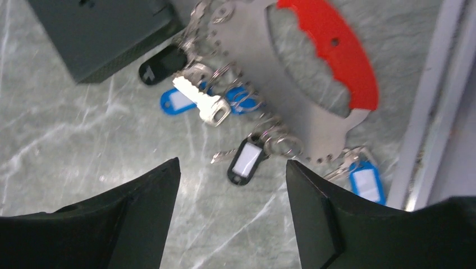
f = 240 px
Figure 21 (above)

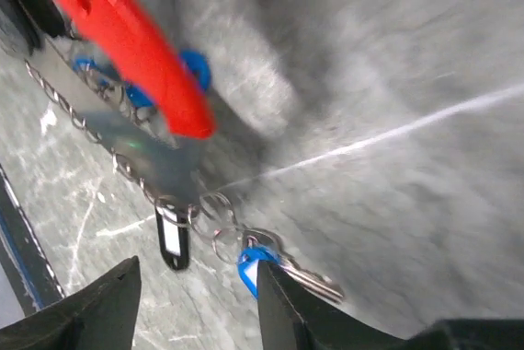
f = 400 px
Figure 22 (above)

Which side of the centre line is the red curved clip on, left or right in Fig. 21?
right

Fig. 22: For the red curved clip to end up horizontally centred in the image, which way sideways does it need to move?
right

